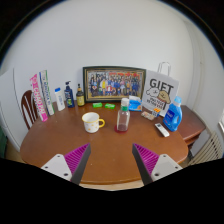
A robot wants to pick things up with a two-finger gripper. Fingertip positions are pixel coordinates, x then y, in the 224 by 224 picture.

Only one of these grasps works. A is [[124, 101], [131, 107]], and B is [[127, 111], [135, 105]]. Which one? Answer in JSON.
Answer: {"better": "A", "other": "misses"}

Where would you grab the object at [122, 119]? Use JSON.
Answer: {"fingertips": [[117, 104], [132, 106]]}

